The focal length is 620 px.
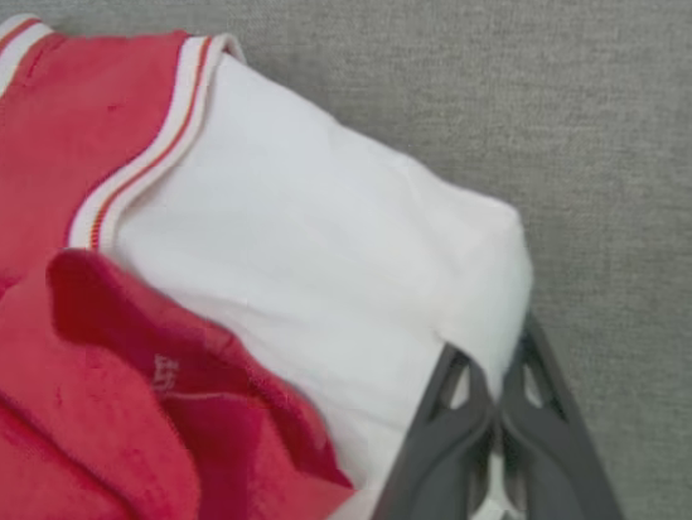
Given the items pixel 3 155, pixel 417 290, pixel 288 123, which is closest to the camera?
pixel 417 290

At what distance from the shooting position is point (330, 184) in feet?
0.48

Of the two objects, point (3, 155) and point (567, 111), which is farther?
point (3, 155)

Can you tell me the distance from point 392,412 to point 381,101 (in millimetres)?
89

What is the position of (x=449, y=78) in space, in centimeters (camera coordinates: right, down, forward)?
(2.9, -5.1, 17.2)

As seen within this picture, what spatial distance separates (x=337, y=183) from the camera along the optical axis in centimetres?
14.5

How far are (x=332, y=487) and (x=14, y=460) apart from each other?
0.08m

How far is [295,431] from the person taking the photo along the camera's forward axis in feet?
0.48

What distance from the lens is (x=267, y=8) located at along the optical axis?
0.650 ft

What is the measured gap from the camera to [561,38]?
163 mm

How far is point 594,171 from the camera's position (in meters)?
0.15

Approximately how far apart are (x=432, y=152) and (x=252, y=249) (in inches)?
2.15

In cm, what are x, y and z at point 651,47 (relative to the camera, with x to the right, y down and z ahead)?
(8.1, -5.8, 15.4)

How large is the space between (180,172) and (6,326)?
0.175 ft

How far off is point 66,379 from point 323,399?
0.06m

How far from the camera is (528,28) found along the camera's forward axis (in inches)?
6.58

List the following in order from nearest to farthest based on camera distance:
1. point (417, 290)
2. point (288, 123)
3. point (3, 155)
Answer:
point (417, 290) < point (288, 123) < point (3, 155)

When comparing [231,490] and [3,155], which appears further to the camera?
[3,155]

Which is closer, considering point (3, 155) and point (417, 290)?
point (417, 290)

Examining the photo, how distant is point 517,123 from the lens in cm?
16.3

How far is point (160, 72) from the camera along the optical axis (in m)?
0.17

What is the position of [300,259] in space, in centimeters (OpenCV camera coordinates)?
(-1.0, 0.0, 14.8)
